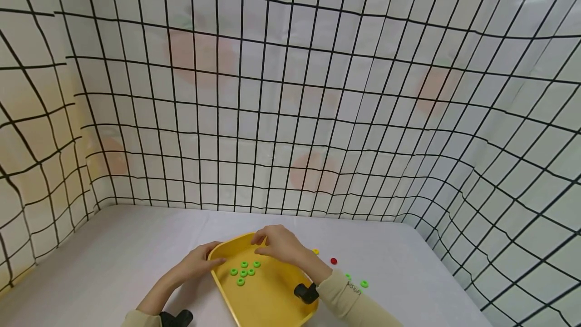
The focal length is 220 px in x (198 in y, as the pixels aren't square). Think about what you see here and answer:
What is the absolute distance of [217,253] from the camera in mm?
500

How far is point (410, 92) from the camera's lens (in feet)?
1.834

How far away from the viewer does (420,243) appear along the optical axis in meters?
0.697

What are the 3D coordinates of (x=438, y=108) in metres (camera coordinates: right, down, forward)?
(0.412, -0.169, 0.591)

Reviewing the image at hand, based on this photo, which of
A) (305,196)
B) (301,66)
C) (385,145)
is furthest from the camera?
(305,196)

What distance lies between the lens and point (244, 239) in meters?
0.558

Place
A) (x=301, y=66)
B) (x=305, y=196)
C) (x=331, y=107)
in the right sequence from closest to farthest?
1. (x=301, y=66)
2. (x=331, y=107)
3. (x=305, y=196)

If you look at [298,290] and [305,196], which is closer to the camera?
[298,290]

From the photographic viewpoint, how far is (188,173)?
64.1 centimetres

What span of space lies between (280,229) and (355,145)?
1.087ft

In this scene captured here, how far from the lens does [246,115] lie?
0.568 m

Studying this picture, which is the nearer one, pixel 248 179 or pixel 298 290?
pixel 298 290

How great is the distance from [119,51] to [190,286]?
59.7 cm

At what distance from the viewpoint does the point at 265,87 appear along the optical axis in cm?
53.6

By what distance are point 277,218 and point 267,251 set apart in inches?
10.79

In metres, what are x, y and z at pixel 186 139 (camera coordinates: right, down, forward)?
(-0.267, -0.075, 0.590)

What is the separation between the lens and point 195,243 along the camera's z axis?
59.4 cm

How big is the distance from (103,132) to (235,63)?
405mm

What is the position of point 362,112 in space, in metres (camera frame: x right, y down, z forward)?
(0.198, -0.150, 0.566)

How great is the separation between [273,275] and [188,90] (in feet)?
1.744

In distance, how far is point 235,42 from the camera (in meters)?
0.487

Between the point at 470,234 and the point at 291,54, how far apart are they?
681mm

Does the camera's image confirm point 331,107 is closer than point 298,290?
No
